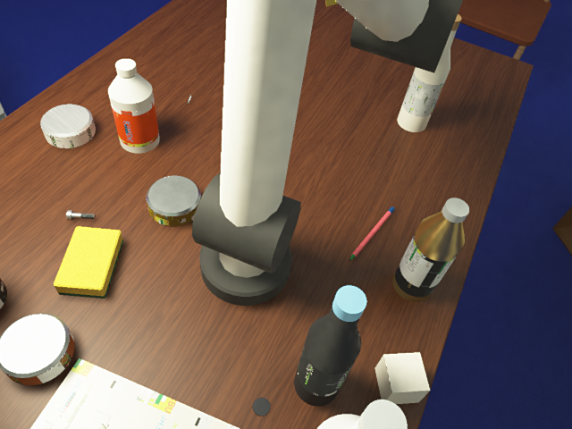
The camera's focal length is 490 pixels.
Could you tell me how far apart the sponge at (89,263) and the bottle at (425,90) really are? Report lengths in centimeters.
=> 64.3 cm
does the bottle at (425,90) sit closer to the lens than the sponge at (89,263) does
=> nope
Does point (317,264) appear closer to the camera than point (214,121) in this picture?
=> yep
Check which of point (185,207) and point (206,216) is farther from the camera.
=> point (185,207)
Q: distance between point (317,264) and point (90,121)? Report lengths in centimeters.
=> 47.2 cm
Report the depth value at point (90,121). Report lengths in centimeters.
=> 86.0 cm
